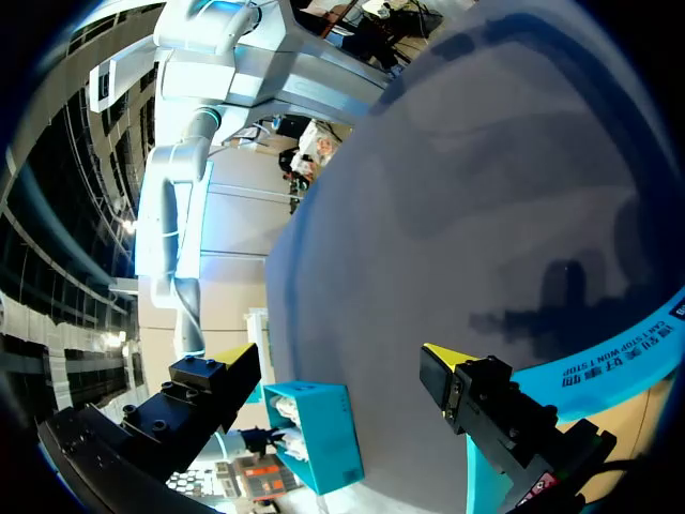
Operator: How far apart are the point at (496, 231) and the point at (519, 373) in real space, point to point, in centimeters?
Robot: 19.0 centimeters
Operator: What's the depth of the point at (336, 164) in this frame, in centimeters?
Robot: 62.5 centimeters
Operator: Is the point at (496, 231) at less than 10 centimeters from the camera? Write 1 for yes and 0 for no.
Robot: 0
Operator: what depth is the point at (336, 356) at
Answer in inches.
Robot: 22.1 inches
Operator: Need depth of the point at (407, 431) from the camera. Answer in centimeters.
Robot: 33.3 centimeters
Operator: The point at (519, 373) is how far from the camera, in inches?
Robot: 7.5 inches
